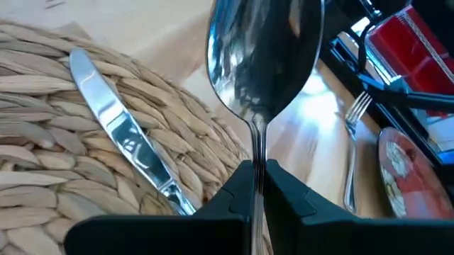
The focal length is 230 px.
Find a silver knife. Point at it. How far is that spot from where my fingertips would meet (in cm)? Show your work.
Where the fingertips would meet: at (250, 169), depth ≈ 11.0 cm
Silver knife: at (117, 121), depth ≈ 15.8 cm
Ahead = object depth − fingertip depth = 15.8 − 11.0 = 4.8 cm
Right of the fingertips ≈ -8.7 cm
Down from the fingertips ≈ -2.5 cm
Total distance = √(ahead² + right² + down²) = √(4.8² + (-8.7)² + (-2.5)²) = 10.2 cm
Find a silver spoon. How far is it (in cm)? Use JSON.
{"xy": [264, 46], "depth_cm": 9.5}
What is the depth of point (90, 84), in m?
0.155
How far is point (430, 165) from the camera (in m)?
0.449
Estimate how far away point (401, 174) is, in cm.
39.2
